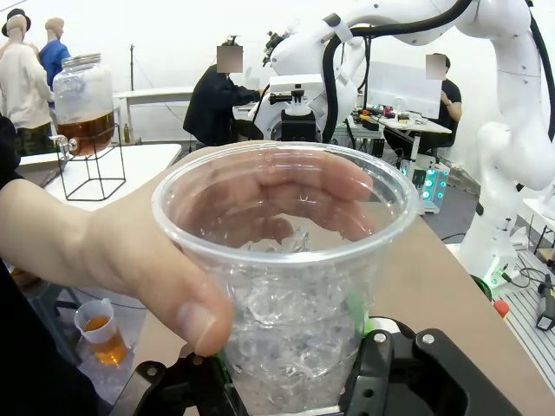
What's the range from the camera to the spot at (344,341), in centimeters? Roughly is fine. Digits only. 10
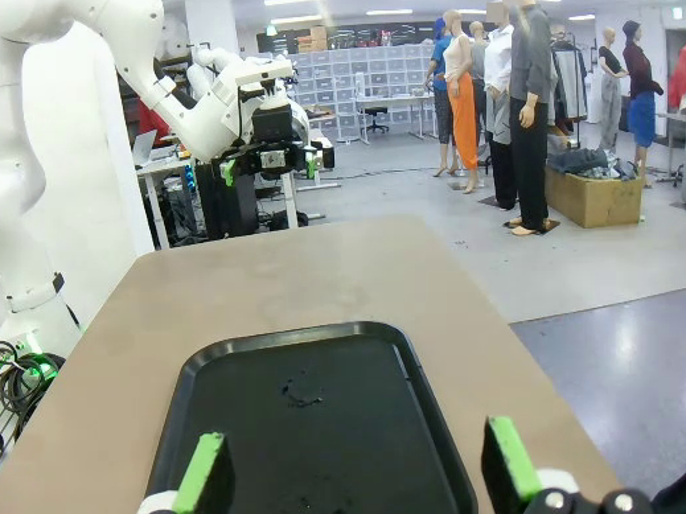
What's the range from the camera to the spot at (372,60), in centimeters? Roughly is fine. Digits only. 592
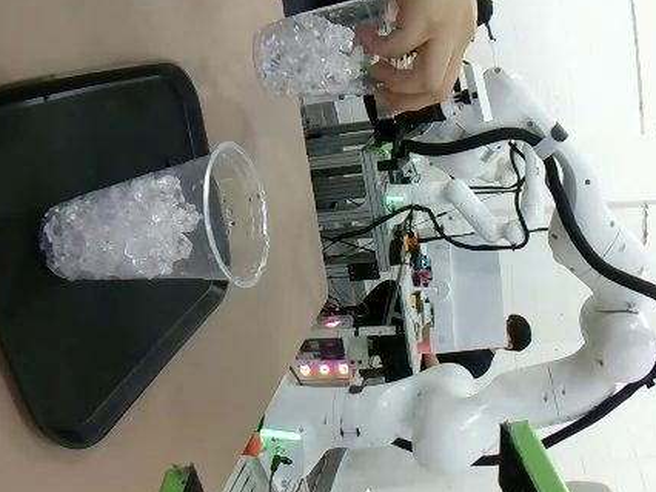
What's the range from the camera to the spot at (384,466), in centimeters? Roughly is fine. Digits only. 380
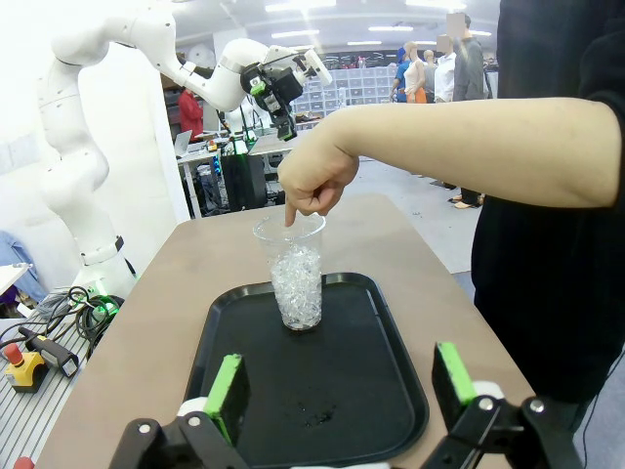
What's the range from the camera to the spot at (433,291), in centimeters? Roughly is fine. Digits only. 50
